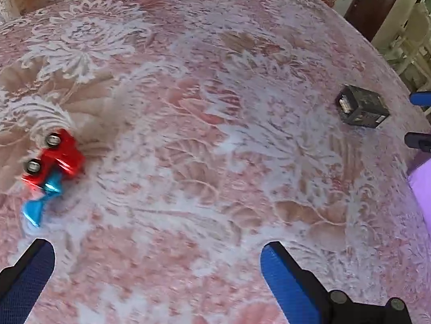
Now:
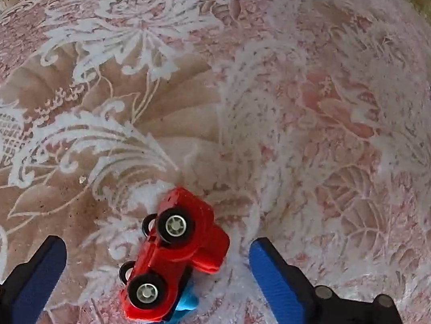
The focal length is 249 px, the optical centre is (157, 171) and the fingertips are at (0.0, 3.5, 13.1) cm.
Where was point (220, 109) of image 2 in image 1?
[107, 100]
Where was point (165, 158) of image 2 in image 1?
[70, 123]
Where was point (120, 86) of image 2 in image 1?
[60, 84]
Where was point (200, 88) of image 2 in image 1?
[101, 89]
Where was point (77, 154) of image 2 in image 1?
[28, 117]
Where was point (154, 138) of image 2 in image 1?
[67, 113]
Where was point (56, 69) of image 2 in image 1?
[29, 70]
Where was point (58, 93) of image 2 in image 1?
[27, 85]
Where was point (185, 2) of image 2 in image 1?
[118, 34]
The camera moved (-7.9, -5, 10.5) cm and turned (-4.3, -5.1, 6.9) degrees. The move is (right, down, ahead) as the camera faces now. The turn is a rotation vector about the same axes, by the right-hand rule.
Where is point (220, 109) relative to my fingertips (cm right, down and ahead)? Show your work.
In image 1: (107, 100)
Lens distortion: too large to triangulate
Depth by eye ≈ 14.8 cm
Right of the camera ≈ 3.9 cm
Down from the camera ≈ -3.8 cm
Offset = (right, down, depth) − fingertips = (3.9, -3.8, 14.8) − (0.0, 3.5, 13.1) = (3.9, -7.3, 1.7) cm
Between the fingers? no
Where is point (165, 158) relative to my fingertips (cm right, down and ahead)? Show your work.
In image 1: (70, 123)
Lens distortion: too large to triangulate
Depth by eye ≈ 13.8 cm
Right of the camera = (x − centre x) × depth / focal length = (165 − 157) × 13.8 / 249 = 0.4 cm
Down from the camera = (y − centre y) × depth / focal length = (158 − 171) × 13.8 / 249 = -0.7 cm
Offset = (right, down, depth) − fingertips = (0.4, -0.7, 13.8) − (0.0, 3.5, 13.1) = (0.4, -4.2, 0.7) cm
Between the fingers? no
